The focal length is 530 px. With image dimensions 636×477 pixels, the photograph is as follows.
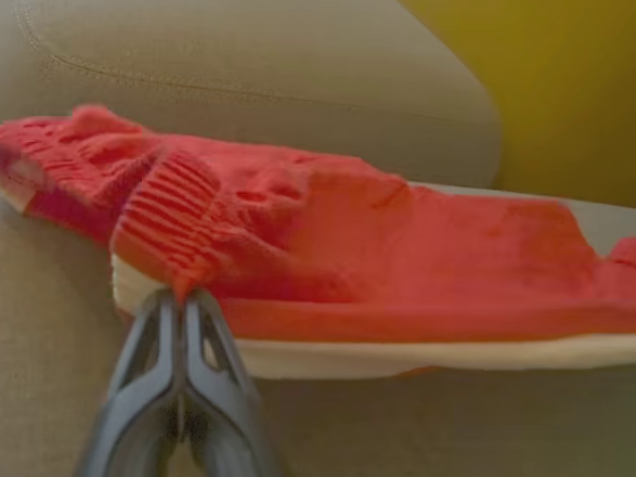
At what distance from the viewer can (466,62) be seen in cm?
78.3

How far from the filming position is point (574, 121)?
66.9 cm

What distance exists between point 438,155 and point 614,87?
7.39 inches

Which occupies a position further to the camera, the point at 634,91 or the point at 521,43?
the point at 521,43

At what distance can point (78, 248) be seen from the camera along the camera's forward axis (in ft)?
0.626

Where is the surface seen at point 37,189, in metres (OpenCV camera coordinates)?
(-0.100, -0.019, 0.175)

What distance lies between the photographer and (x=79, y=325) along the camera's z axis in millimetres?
165

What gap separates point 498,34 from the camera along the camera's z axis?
74.8 cm

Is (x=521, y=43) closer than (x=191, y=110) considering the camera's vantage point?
No

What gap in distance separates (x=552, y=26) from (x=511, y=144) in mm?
136

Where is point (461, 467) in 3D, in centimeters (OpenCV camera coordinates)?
(4.7, 7.7, 19.1)

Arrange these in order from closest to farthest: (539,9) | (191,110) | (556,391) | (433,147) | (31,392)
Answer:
(31,392), (556,391), (191,110), (433,147), (539,9)

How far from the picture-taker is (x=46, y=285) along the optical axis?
0.172 meters

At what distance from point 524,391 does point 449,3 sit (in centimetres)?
72.2

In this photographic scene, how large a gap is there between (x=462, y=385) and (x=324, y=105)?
13.65 inches

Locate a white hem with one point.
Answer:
(409,358)

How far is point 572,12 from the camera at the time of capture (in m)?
0.671

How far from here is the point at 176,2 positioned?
0.466 meters
